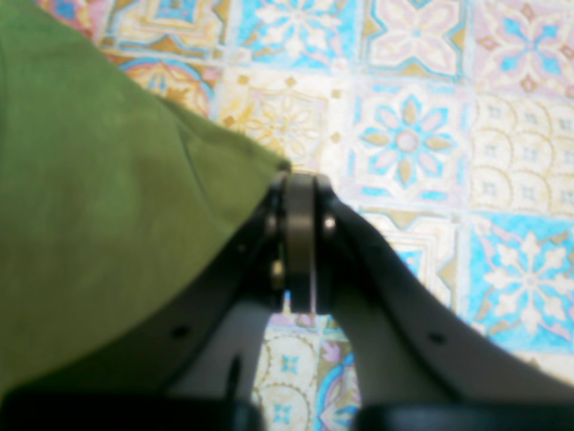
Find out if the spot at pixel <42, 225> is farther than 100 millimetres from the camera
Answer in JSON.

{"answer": true}

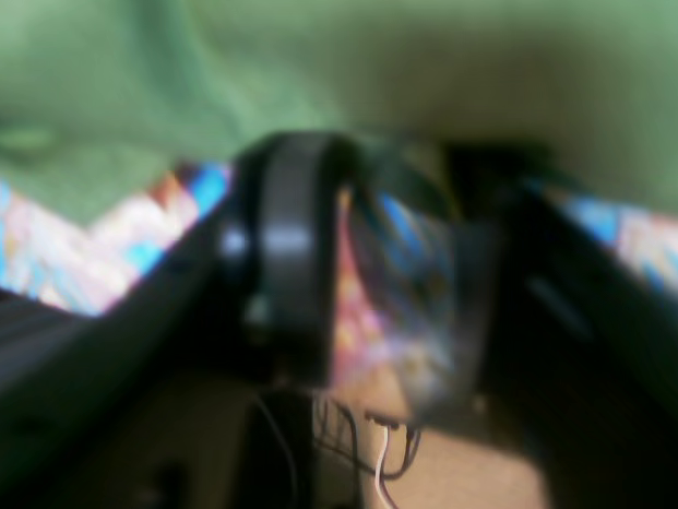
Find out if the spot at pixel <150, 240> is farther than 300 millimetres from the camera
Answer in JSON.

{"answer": false}

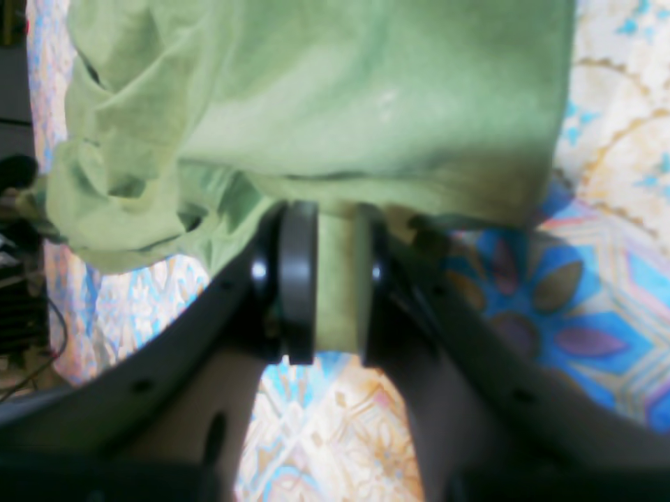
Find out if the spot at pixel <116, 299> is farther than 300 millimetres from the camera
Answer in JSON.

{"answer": true}

